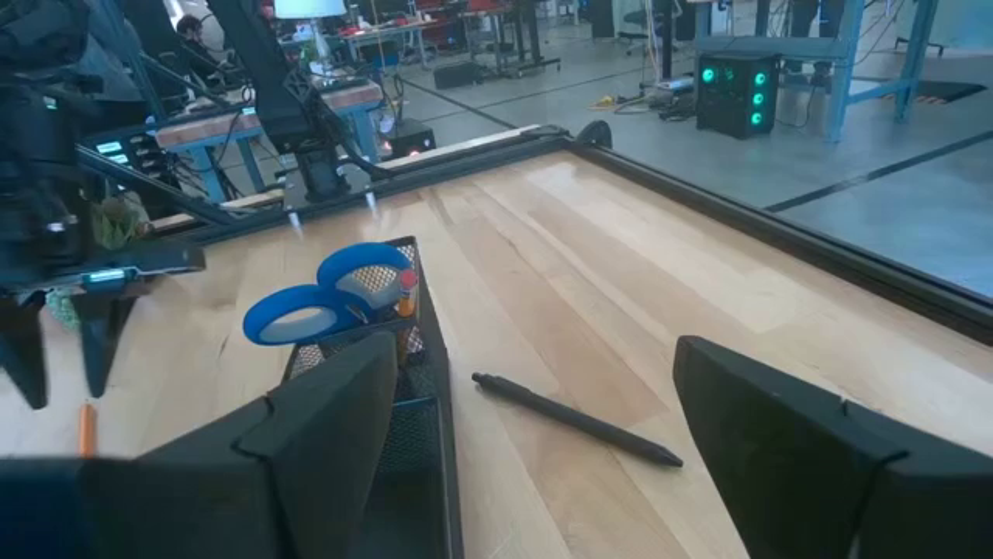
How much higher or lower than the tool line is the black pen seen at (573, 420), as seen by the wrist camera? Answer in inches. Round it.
Jog 5in down.
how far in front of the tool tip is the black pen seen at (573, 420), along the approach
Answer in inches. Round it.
Close to 6in.
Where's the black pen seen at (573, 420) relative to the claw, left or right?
My answer: right.
